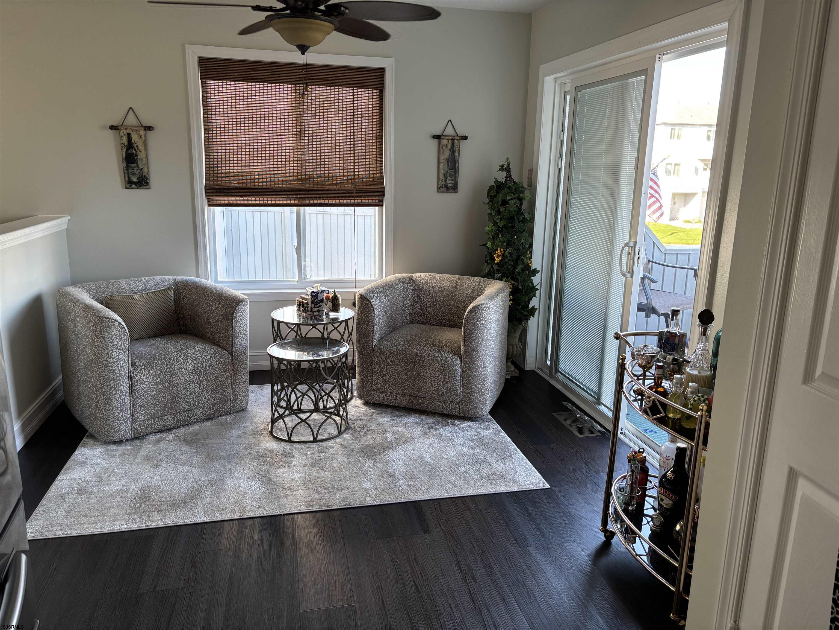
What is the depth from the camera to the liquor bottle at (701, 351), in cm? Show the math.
Opposite edges: (703, 309), (701, 393)
True span across the line of sight ≈ 30.6 cm
Span in pixels = √((703 − 701)² + (393 − 309)²) = 84 px
Focal length ≈ 630 px
Depth = focal length × true span ÷ span in pixels = 630 × 30.6 ÷ 84 = 229.5 cm
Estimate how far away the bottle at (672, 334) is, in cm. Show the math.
Opposite edges: (674, 307), (670, 354)
True span across the line of sight ≈ 17.3 cm
Span in pixels = √((674 − 670)² + (354 − 307)²) = 47 px
Depth = focal length × true span ÷ span in pixels = 630 × 17.3 ÷ 47 = 231.9 cm
